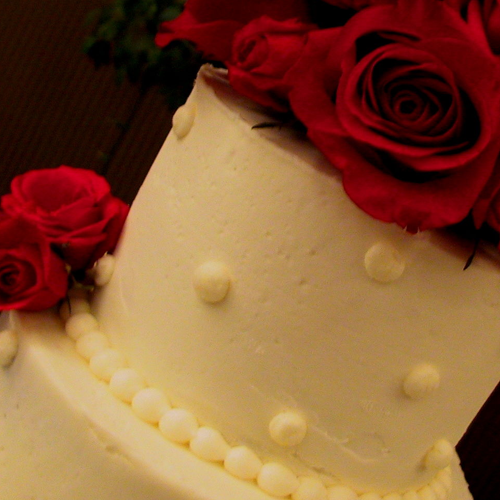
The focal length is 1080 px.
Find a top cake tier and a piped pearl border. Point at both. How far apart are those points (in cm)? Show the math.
Top cake tier: pixel (305, 304), depth ≈ 41.1 cm
Piped pearl border: pixel (242, 457), depth ≈ 42.4 cm
Offset across the image ≈ 6.6 cm
Depth offset = 42.4 - 41.1 = 1.3 cm
Total distance = √(offset across the image² + depth offset²) = √(6.6² + 1.3²) = 6.7 cm
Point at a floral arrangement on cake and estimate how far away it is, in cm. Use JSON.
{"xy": [448, 58], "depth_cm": 36.1}
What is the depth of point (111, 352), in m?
0.45
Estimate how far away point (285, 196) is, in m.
0.41
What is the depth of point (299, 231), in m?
0.41
